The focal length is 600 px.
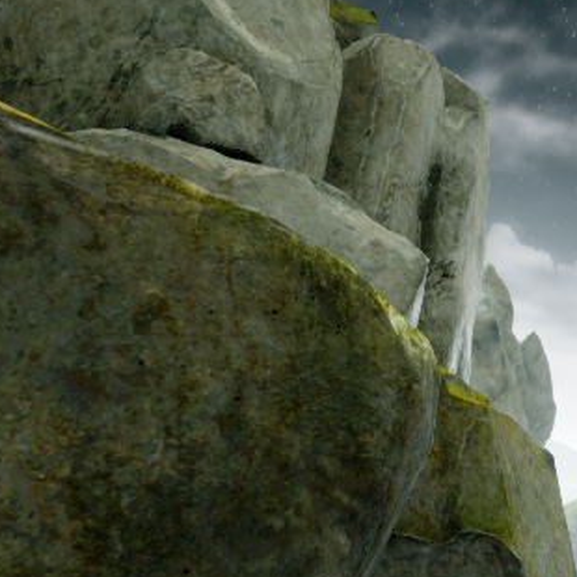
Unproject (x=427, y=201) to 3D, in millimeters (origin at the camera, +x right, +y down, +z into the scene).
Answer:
(3161, -1954, 13382)

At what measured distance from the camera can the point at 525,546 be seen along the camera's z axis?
8.49 meters

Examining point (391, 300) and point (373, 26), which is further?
point (373, 26)

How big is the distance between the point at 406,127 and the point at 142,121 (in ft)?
21.2

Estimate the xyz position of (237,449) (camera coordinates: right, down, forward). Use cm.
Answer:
(-9, 28, 105)

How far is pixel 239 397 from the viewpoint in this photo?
108 centimetres

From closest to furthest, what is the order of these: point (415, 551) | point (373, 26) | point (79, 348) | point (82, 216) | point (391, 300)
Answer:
point (79, 348)
point (82, 216)
point (391, 300)
point (415, 551)
point (373, 26)

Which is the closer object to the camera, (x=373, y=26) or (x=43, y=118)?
(x=43, y=118)

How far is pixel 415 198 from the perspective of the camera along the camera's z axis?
12930 millimetres

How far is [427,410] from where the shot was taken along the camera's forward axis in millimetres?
1267

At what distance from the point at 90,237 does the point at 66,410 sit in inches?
11.8

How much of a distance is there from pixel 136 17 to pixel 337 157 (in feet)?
16.2

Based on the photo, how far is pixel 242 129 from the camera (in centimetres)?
673

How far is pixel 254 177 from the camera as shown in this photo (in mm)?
6008

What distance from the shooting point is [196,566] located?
947 mm

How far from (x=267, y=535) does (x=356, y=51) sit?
1229 centimetres

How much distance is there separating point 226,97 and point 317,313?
19.6ft

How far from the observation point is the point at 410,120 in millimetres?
11687

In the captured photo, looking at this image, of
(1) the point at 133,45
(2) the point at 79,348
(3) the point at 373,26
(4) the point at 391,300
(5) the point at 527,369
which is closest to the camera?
(2) the point at 79,348

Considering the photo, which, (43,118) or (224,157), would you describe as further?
(43,118)

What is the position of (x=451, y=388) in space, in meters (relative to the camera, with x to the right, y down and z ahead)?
(2.78, 1.69, 9.93)

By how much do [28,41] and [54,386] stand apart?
821 cm

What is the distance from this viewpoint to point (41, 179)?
3.44 ft
